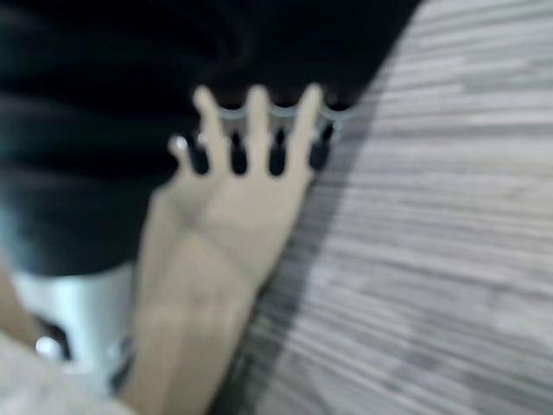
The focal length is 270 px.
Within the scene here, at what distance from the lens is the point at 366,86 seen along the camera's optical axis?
0.246 ft

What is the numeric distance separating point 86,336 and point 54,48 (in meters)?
0.16

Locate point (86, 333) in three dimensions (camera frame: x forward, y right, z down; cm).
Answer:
(15.7, -10.1, 6.5)

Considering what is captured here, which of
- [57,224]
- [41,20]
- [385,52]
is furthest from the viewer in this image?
[57,224]

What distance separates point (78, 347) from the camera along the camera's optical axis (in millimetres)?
162

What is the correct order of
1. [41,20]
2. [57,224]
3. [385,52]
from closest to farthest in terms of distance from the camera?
[41,20] < [385,52] < [57,224]

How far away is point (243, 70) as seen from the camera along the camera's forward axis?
2.74 inches

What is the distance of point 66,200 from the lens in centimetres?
8.6

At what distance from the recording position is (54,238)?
0.10m

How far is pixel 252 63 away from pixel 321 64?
1.7 centimetres

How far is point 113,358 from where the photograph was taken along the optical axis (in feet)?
0.58

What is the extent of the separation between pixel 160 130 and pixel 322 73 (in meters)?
0.04

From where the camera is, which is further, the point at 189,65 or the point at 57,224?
the point at 57,224

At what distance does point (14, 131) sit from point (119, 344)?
148 mm

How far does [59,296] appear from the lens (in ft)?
0.45

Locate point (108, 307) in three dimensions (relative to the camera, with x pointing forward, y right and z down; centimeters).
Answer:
(15.1, -8.6, 4.8)

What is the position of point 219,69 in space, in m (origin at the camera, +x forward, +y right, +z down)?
(0.066, -0.011, -0.037)

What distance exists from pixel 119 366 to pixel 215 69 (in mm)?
197

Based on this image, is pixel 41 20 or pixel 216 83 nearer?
pixel 41 20

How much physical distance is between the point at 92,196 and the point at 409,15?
0.10m

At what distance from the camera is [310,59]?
0.221 ft

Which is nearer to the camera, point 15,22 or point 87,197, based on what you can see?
point 15,22

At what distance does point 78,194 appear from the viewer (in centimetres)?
8.5
